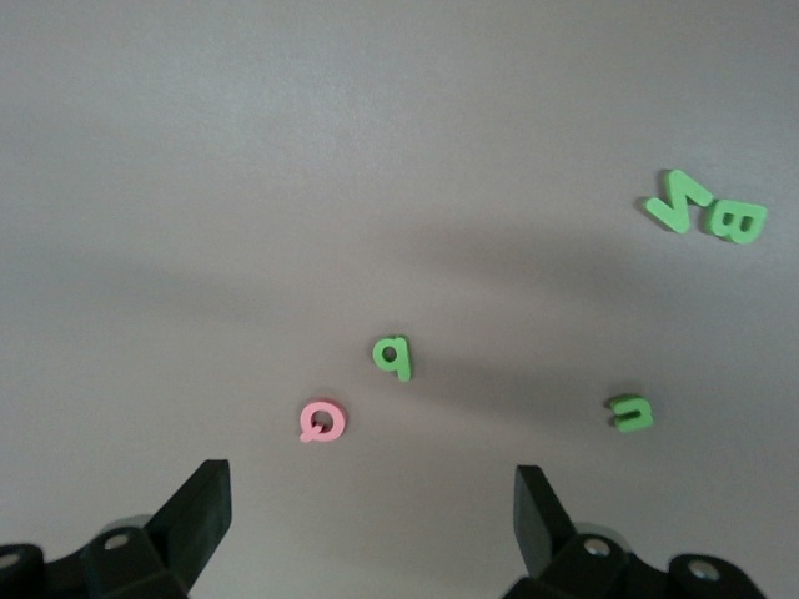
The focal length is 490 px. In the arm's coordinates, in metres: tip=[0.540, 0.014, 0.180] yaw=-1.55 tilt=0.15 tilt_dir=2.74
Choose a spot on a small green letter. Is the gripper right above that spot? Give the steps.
Small green letter: at (390, 355)
Spot straight below the gripper: (404, 338)
Offset right in the picture ~ -0.011 m
Offset up in the picture ~ -0.015 m
Picture right, in the arm's axes = (cos(yaw), sin(yaw)) = (cos(-1.55), sin(-1.55)) = (0.021, -1.000)
Picture up, in the arm's axes = (-sin(yaw), cos(yaw)) = (1.000, 0.021)
Move = offset right * picture right + offset up * picture up = -0.011 * (0.021, -1.000) + (-0.015) * (1.000, 0.021) = (-0.015, 0.011) m
Target = tip + move = (0.540, 0.014) + (-0.015, 0.011) = (0.525, 0.025) m
Length of the move = sqrt((-0.015)**2 + 0.011**2) = 0.019 m
Lined up (within 0.02 m)? 0.019 < 0.02, so yes
